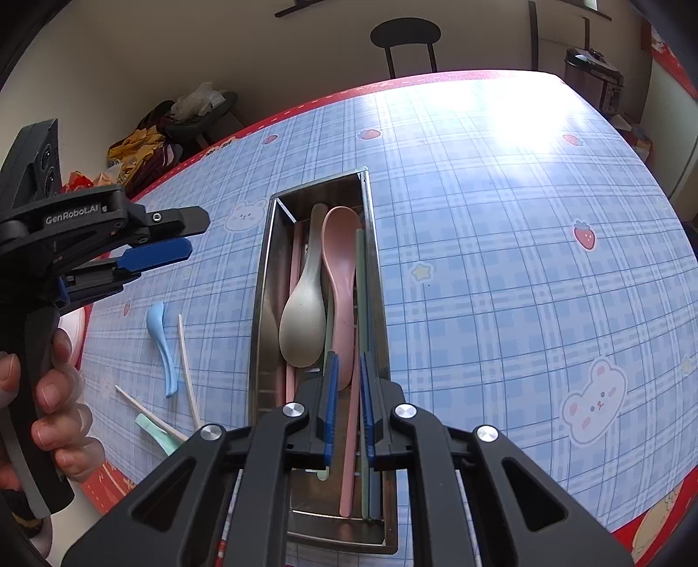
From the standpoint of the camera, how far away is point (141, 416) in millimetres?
225

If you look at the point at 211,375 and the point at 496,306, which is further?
the point at 211,375

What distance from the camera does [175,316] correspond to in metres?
0.284

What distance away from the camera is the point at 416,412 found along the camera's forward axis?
3.02 inches

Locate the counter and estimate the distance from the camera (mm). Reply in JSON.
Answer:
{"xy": [502, 262], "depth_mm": 186}

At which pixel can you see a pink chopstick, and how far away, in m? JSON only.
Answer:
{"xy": [349, 462], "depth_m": 0.158}

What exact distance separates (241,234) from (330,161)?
0.140 meters

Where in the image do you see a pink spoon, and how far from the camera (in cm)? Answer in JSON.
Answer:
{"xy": [343, 262], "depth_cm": 21.6}

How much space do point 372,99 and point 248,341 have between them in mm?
391

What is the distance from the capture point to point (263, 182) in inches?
12.97

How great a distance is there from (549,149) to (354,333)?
0.299m

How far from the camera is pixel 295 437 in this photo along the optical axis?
0.071 metres

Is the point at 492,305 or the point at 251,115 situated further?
the point at 251,115

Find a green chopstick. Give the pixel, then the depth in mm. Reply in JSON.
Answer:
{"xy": [361, 314], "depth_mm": 190}

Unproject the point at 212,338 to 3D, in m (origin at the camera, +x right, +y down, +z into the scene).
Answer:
(-0.139, 0.050, 0.249)

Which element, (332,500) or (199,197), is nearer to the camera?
(332,500)

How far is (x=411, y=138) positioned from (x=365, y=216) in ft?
0.538

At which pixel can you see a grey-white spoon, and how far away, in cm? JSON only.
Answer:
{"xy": [303, 323], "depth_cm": 19.8}

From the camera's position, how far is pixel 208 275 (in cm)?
28.9

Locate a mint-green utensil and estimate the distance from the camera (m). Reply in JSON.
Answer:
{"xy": [159, 436], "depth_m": 0.201}

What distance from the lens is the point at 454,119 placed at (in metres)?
0.272

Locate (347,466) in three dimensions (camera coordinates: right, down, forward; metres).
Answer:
(0.001, 0.123, 0.157)

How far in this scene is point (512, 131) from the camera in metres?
0.236
